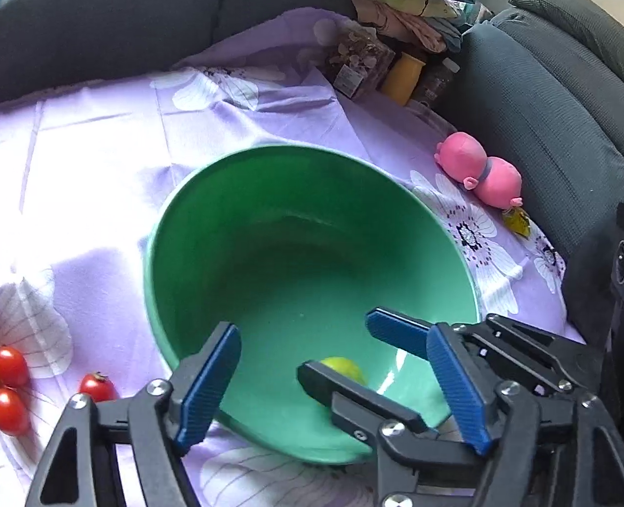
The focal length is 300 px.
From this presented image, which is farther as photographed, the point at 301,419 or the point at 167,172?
the point at 167,172

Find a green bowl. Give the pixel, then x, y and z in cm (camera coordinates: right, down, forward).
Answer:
(288, 232), at (-2.0, -1.7, 25.0)

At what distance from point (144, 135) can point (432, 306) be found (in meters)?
0.327

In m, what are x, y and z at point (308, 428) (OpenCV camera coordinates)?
(-0.004, 0.103, 0.157)

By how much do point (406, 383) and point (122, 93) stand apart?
0.461 metres

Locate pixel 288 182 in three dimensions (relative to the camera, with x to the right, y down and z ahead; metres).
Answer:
(-0.019, -0.055, 0.228)

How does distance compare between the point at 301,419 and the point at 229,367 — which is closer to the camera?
the point at 229,367

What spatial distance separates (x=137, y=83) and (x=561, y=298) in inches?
32.08

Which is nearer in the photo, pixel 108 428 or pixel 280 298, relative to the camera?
pixel 108 428

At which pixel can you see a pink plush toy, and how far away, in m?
(479, 171), 0.442 m

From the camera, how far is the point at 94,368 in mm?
144

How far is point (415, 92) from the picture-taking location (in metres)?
0.589

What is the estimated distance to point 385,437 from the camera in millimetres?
77

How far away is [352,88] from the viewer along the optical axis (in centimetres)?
47.7

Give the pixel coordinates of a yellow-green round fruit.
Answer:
[344, 365]

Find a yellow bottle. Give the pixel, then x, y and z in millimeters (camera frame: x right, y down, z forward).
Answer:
(403,75), at (193, -390, 553)

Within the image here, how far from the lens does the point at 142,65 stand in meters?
0.356

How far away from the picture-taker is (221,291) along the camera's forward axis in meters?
0.209

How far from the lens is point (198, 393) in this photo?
0.082 m

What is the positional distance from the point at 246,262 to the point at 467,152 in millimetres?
407

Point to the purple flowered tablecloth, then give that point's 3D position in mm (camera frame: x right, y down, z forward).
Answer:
(106, 149), at (-217, -106, 247)

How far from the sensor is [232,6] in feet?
1.219
